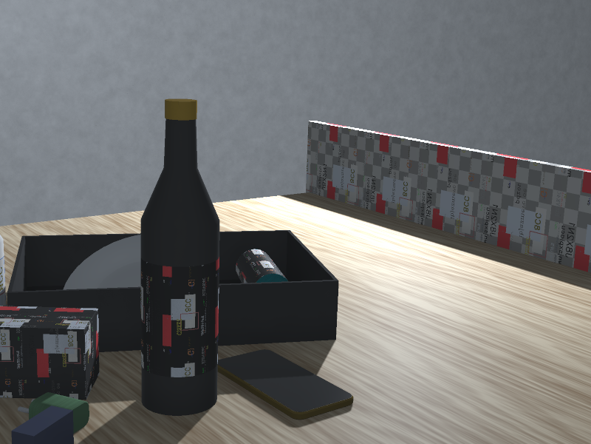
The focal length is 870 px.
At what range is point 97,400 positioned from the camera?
34.48 inches

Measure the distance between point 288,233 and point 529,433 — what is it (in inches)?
21.18

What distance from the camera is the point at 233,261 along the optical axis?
1.283m

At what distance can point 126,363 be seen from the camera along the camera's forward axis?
3.187 ft

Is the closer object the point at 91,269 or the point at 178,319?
the point at 178,319

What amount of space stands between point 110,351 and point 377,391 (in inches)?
12.27

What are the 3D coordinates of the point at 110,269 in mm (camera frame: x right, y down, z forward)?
(-243, 63, 1149)

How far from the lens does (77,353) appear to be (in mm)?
865

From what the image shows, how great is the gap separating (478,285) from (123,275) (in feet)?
1.737

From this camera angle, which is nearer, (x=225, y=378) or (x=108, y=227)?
(x=225, y=378)

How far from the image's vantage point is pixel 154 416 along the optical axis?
2.777ft

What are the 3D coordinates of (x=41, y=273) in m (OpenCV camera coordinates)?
(-0.354, 0.072, 1.221)

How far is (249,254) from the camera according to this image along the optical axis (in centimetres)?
123.3

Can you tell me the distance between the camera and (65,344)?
0.862 meters

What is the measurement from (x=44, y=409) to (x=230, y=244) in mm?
511

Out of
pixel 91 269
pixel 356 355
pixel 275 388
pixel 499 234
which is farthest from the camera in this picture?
pixel 499 234

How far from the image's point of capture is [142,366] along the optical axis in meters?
0.859
